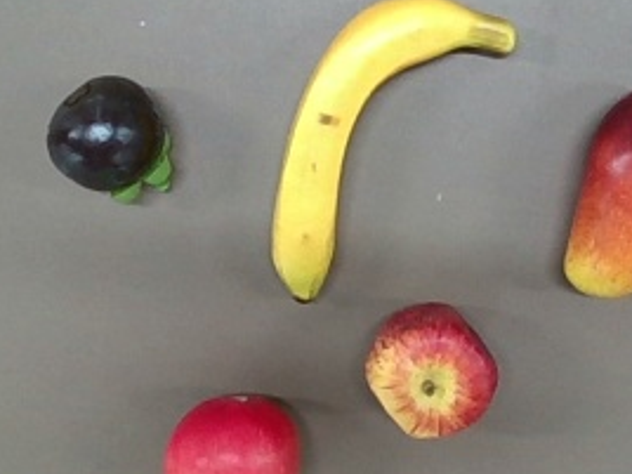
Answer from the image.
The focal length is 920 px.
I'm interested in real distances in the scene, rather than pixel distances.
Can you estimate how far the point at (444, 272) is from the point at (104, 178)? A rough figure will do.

20 cm.

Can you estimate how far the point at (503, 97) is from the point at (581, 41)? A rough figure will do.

5 cm.

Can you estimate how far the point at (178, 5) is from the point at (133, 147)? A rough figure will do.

9 cm.

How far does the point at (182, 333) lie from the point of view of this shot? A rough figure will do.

55 cm.

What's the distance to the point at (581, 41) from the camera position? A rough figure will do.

50 cm.

